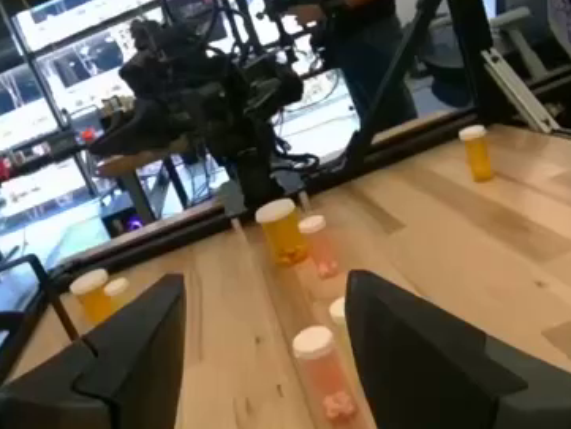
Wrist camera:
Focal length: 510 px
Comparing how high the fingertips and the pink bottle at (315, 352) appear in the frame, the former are higher.
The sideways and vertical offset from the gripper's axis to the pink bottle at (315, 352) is 5.1 centimeters to the right and 14.2 centimeters down.
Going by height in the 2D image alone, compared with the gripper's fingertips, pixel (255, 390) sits lower.
